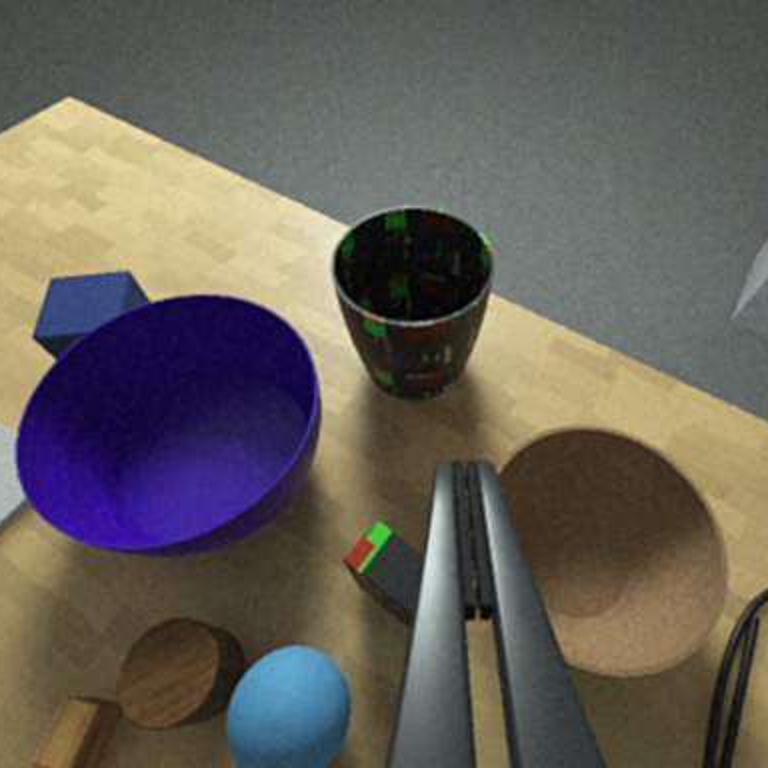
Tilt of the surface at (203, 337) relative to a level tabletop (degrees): 76
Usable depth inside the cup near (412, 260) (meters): 0.09
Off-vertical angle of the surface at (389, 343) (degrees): 2
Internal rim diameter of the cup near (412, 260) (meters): 0.09
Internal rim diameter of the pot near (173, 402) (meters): 0.15
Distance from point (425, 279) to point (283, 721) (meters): 0.27
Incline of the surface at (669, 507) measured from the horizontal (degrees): 70
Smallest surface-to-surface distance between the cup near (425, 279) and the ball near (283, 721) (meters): 0.16
